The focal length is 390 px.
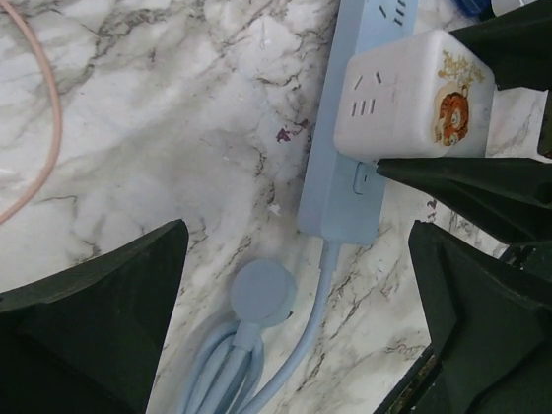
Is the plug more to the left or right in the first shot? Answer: right
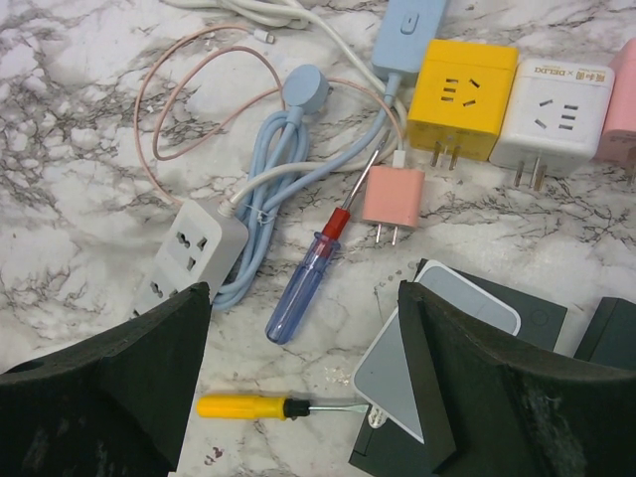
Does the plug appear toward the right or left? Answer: right
